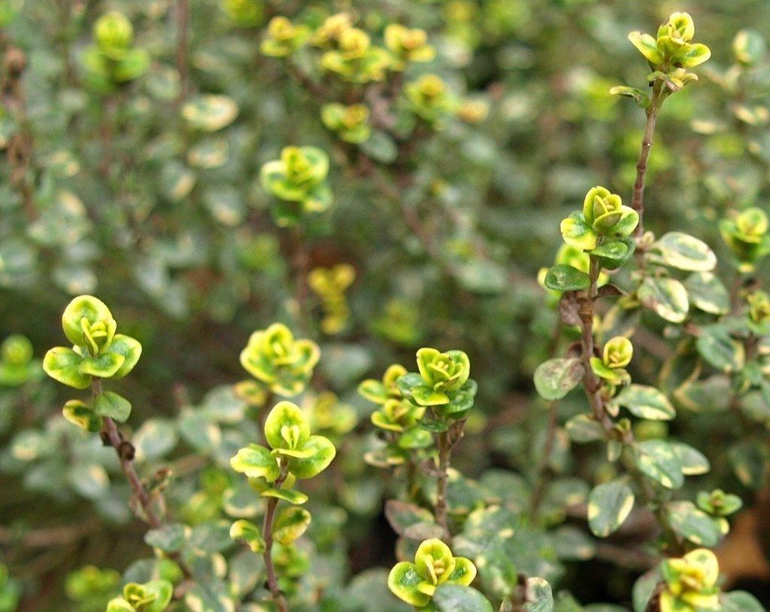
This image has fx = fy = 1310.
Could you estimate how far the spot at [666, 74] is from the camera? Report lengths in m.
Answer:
0.159 m
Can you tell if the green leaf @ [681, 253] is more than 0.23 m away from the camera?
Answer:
no
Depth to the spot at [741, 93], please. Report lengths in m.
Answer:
0.212 m
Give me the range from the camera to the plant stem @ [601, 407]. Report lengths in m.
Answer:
0.170 m
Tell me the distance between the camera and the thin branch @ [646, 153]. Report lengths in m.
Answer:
0.160 m
